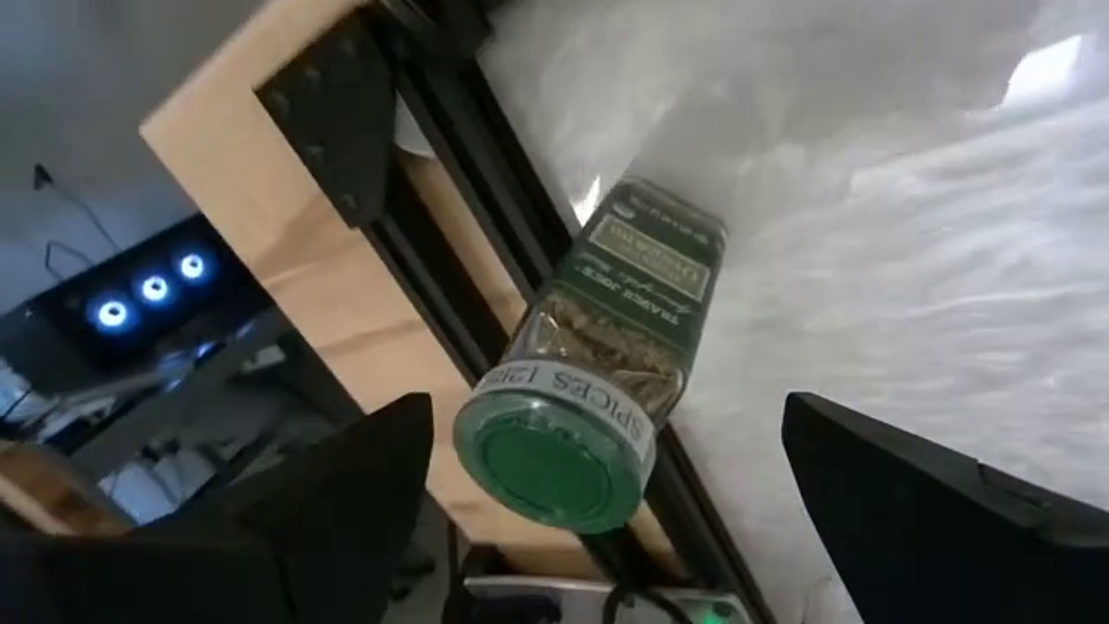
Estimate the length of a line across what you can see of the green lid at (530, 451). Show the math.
Actual size ≈ 4.1 cm
Endpoints: (457, 419), (639, 500)
Size in pixels = √((639 − 457)² + (500 − 419)²) = 199 px
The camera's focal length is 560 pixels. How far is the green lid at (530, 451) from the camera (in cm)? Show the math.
Depth = focal length × actual size ÷ size in pixels = 560 × 4.1 ÷ 199 = 11.5 cm
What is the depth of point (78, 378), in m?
1.449
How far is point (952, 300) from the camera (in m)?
0.171
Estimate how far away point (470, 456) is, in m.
0.124
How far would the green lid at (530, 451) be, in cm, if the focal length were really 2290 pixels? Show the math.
Depth = focal length × actual size ÷ size in pixels = 2290 × 4.1 ÷ 199 = 47.2 cm
